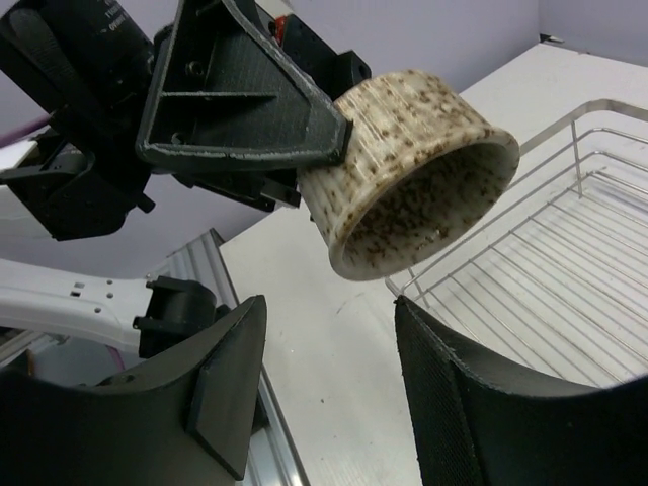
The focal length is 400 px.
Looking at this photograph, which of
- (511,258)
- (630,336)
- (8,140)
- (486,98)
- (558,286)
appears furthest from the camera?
(486,98)

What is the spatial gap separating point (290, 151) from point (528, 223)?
0.442 meters

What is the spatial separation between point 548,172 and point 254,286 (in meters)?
0.437

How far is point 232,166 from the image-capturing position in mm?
135

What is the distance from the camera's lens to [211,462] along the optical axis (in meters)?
0.087

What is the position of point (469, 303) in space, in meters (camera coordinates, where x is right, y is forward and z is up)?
(0.154, 0.446, -0.060)

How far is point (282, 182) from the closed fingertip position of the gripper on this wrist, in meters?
0.087

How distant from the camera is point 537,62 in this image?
0.694m

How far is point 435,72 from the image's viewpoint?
0.723m

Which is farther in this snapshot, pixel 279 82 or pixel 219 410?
pixel 279 82

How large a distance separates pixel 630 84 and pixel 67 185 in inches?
28.09

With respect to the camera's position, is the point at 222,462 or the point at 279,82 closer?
the point at 222,462

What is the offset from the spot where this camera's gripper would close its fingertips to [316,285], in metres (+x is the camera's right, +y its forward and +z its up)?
(-0.020, 0.401, -0.031)

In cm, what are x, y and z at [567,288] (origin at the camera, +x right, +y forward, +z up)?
(24.7, 41.4, -4.0)

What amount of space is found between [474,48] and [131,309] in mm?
715

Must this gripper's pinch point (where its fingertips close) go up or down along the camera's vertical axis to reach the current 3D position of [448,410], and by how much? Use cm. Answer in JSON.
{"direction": "down", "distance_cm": 1.8}

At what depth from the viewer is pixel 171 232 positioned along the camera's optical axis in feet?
2.261

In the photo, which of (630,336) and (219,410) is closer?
(219,410)

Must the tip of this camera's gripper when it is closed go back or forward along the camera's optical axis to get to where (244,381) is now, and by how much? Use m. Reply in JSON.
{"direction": "back", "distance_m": 0.032}

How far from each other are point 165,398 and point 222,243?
0.675 metres

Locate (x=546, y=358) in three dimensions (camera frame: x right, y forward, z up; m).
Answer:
(0.204, 0.377, -0.104)

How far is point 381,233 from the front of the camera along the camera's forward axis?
0.502ft

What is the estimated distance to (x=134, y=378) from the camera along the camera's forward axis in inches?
3.00

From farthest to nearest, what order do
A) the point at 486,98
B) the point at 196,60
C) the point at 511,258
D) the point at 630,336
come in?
the point at 486,98, the point at 511,258, the point at 630,336, the point at 196,60

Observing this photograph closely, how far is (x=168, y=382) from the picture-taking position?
0.236ft

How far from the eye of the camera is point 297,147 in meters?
0.119
